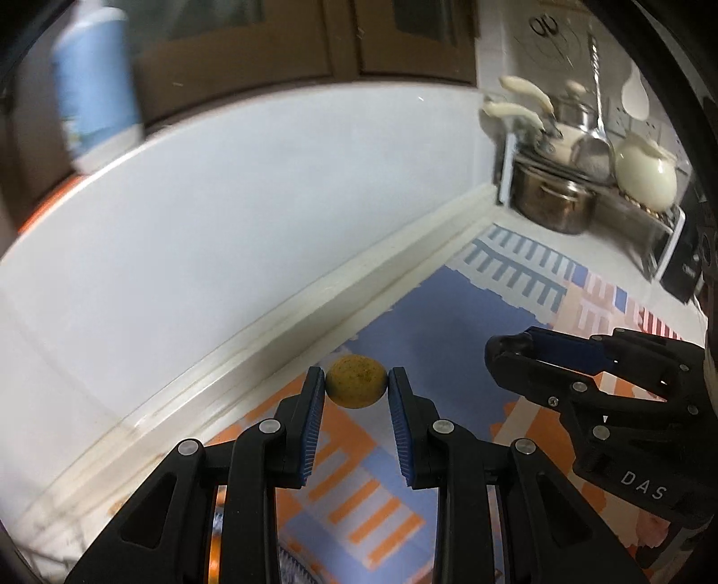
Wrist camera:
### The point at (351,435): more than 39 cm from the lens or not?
no

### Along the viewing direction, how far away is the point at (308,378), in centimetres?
10.9 cm

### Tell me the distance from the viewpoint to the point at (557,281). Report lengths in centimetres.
33.4 cm

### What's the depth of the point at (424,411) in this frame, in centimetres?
9.0 cm

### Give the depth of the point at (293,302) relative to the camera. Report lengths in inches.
10.8 in

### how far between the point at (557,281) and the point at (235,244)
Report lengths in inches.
16.6 in

